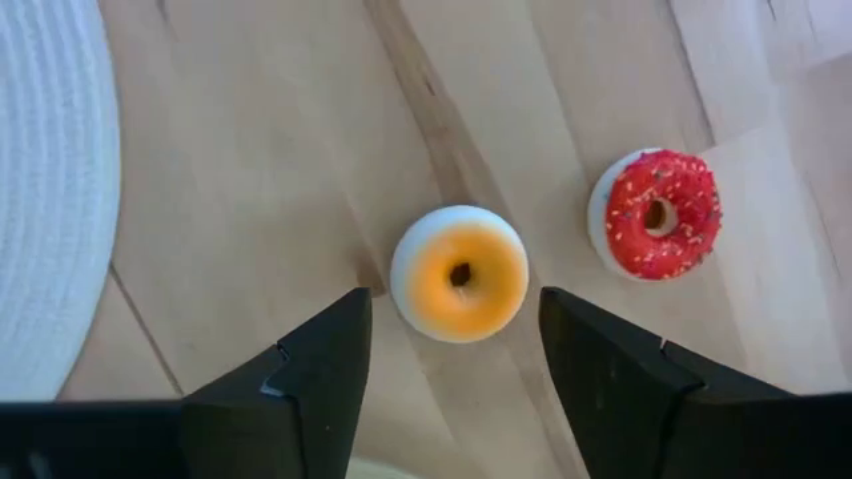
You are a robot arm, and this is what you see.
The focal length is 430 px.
If the image were rotated 180 degrees, which side of the tiny orange donut near (458, 272) would the tiny red donut near (655, 214) be on, left or right? Answer: left
Reading the picture like a line of English text, which of the tiny red donut near (655, 214) or the tiny orange donut near (458, 272) would you reach first? Answer: the tiny orange donut
